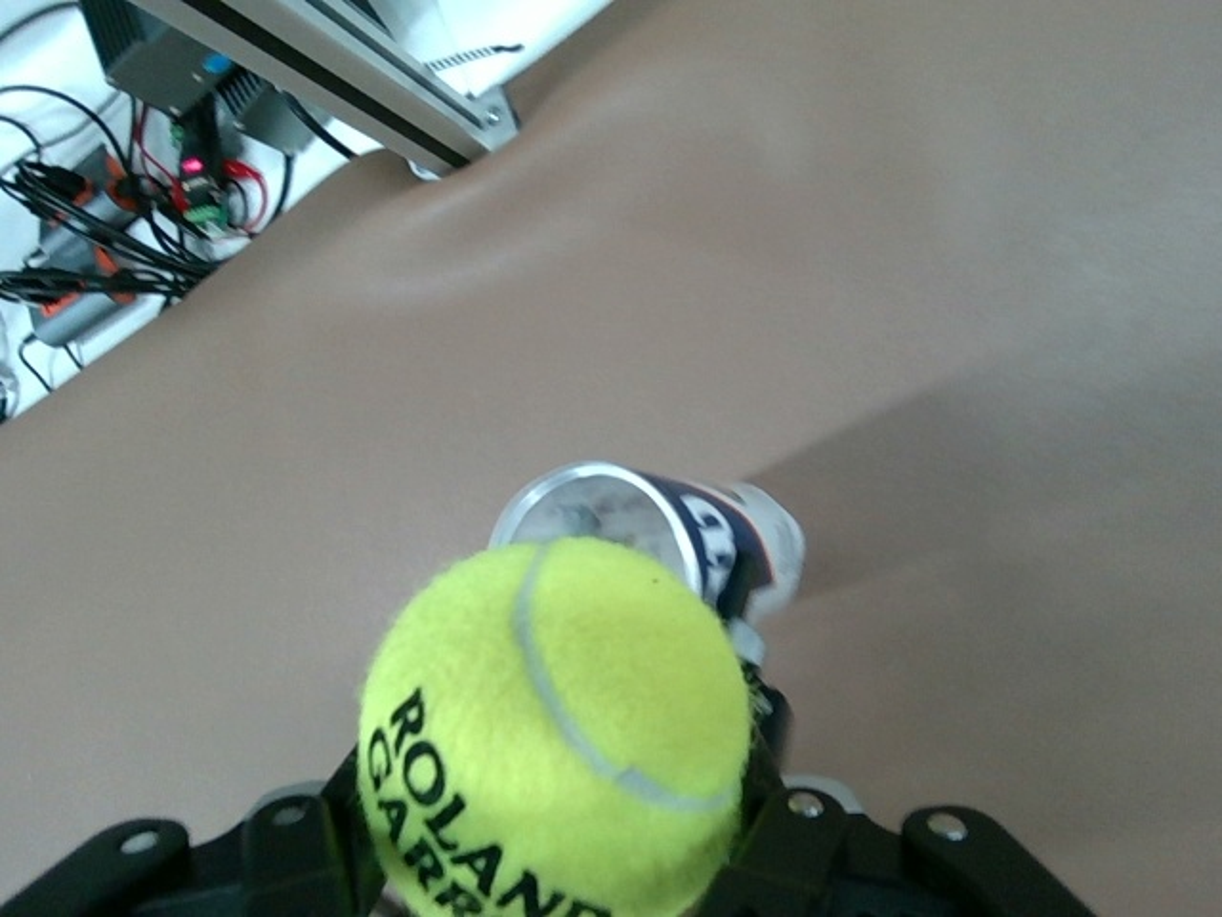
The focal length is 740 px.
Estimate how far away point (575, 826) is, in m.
0.100
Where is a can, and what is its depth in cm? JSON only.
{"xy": [697, 526], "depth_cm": 23.6}
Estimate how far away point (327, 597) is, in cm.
53.1
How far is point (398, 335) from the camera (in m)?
0.503
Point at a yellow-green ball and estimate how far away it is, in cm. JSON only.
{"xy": [558, 707], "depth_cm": 10.3}
